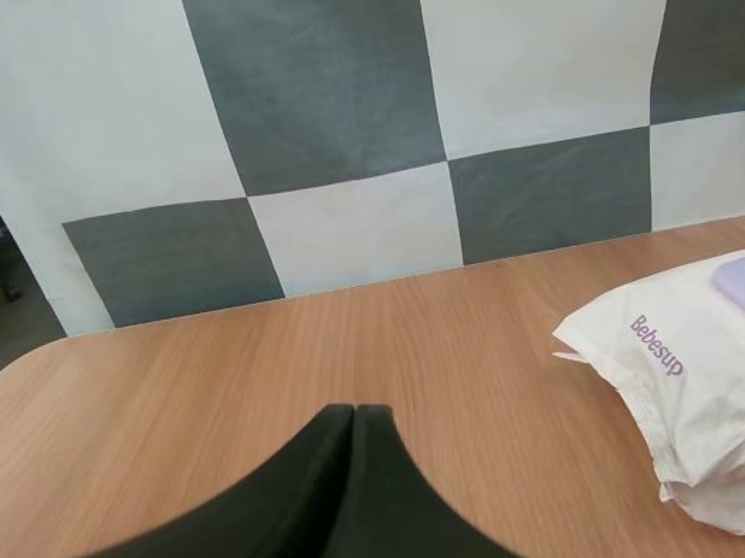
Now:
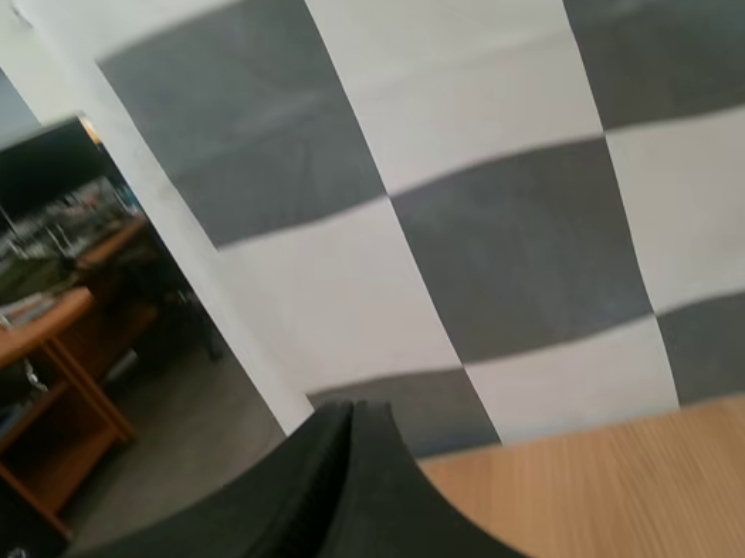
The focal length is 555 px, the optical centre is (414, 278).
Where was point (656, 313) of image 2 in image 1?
[448, 159]
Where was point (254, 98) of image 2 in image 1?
out of view
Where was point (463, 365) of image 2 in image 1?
[247, 197]
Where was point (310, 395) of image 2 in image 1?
[68, 227]
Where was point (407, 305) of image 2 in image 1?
[189, 117]
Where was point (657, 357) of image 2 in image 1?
[446, 208]
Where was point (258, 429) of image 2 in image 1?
hidden
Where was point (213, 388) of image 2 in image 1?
[3, 328]
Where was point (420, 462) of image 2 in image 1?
[195, 317]
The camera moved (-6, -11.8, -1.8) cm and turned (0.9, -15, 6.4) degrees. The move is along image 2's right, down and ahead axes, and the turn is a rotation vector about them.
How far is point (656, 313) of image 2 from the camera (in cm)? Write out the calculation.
Match in image 1: (448, 159)
Lens distortion: small
With the camera's turn undone = (448, 159) rotated by (-0.9, 15, -6.4) degrees = (585, 151)
Disparity in y = 151 - 313 = -162 px
Pixels from centre = 151 - 278 = -127 px
Depth = (focal length * move down - pixels from centre * move ahead) / disparity = (555 * (-11.8) - (-127) * (-1.8)) / (-162) = (-6549 - 228.6) / (-162) = -6777.6 / (-162) = 41.8 cm
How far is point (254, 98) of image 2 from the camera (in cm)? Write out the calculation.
Match in image 1: out of view, so can't triangulate
Depth by eye ~ 37.9 cm
